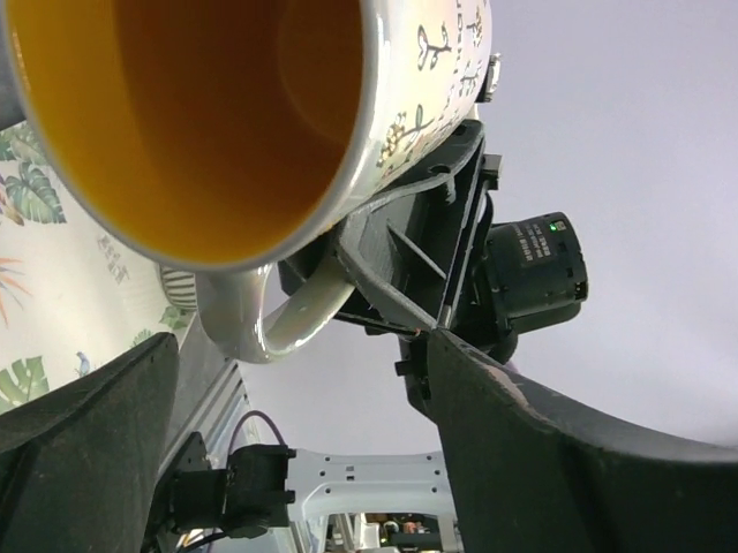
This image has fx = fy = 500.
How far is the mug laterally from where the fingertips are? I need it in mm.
Left: 20 millimeters
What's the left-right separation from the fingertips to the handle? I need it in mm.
Left: 11 millimeters
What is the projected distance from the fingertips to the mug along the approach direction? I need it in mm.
Approx. 47 millimeters
